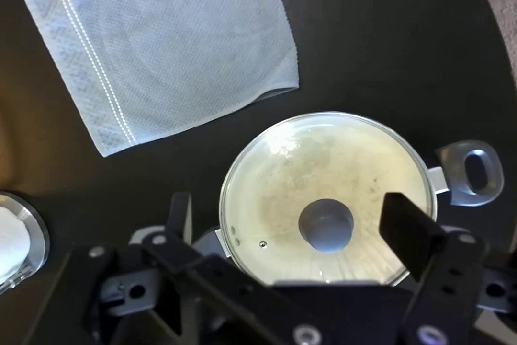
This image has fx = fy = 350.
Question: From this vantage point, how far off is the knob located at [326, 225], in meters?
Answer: ~0.417 meters

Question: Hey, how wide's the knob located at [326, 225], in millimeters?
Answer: ~64 millimeters

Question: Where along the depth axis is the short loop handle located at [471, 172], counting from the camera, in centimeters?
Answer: ~42.6 centimeters

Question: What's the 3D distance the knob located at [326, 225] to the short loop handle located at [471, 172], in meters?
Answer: ~0.189 meters

